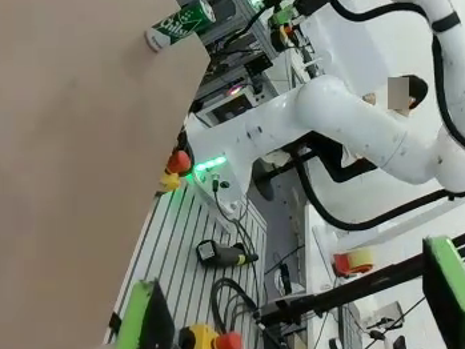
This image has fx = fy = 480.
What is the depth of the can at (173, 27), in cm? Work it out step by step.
Real span: about 13.6 cm
Edge pixels: (147, 42), (210, 7)
Span in the image = sqrt((210 - 147)^2 + (42 - 7)^2) = 72 px
Depth = focal length * real span / span in the image = 480 * 13.6 / 72 = 90.7 cm
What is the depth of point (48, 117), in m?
0.53
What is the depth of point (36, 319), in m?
0.40
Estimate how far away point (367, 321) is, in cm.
152.1
